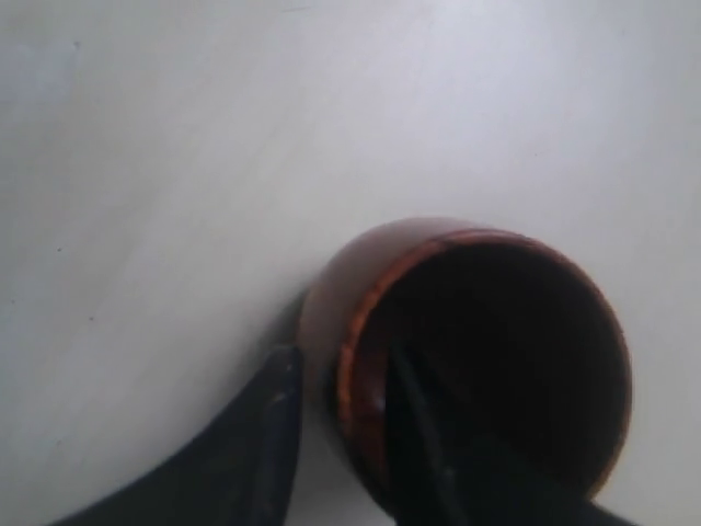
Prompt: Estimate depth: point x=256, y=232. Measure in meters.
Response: 0.182 m

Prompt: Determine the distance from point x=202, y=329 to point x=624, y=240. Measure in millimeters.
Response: 163 mm

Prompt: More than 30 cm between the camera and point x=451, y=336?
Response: No

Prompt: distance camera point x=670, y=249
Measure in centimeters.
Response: 21.8 cm

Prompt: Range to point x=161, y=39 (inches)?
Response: 7.1 in

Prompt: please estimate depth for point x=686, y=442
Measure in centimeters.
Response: 21.1 cm

